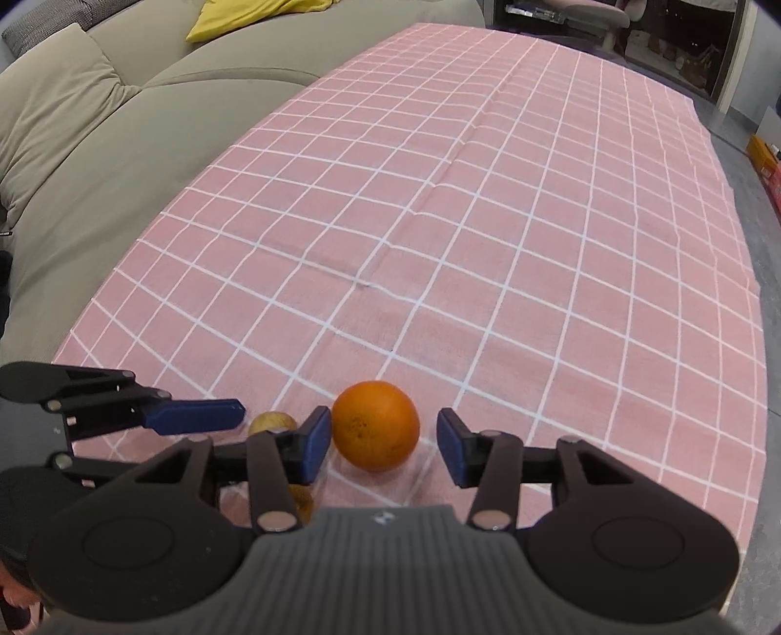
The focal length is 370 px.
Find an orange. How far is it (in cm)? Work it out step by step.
Location: (376, 425)
Edges: (373, 380), (378, 472)
Apparent size = sqrt((378 - 373)^2 + (472 - 380)^2) = 92 px
Physical size ≈ 4.3 cm
Distance = focal length * physical size / apparent size = 370 * 4.3 / 92 = 17.3 cm
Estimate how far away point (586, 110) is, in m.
0.354
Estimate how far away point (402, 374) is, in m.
0.208
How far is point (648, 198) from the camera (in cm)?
26.9
